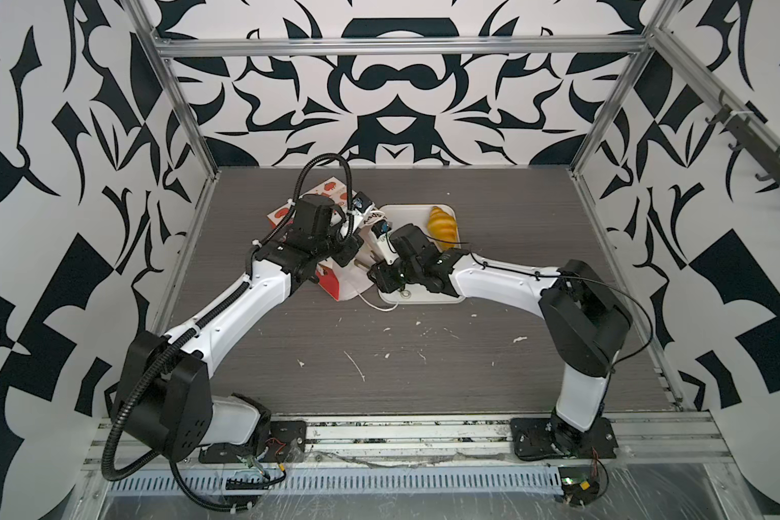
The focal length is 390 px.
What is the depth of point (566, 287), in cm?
53.6
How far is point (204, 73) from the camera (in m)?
1.035
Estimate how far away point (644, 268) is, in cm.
96.3
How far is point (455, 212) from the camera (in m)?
1.099
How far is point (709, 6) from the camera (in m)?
0.792
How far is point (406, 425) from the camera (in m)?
0.781
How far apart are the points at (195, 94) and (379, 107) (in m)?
0.510
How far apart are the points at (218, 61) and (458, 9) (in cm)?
61.8
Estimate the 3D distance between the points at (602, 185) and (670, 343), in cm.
44.8
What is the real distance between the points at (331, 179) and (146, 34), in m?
0.557
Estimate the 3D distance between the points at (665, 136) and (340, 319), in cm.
87.7
